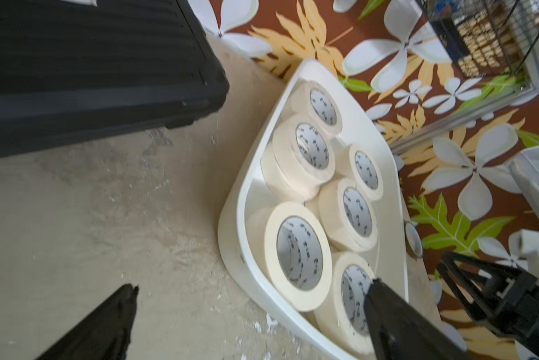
Tapping the masking-tape roll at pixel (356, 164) on its left edge sends it which way, toward the centre or away from the centre of the image?
away from the centre
From the camera's view, if a tape measure were pulled out from the masking-tape roll to reach the gripper, which way would it extend, right or left?
left
